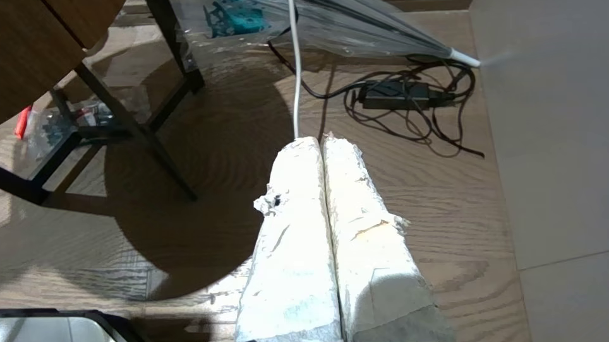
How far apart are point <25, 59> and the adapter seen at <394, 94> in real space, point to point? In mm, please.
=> Somewhere around 591 mm.
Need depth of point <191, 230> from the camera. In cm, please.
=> I'd estimate 67.3 cm.
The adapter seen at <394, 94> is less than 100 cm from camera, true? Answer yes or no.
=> yes
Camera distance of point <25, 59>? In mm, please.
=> Depth: 245 mm.
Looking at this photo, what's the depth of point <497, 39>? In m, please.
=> I'd say 0.673 m.
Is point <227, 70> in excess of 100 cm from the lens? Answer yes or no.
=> no
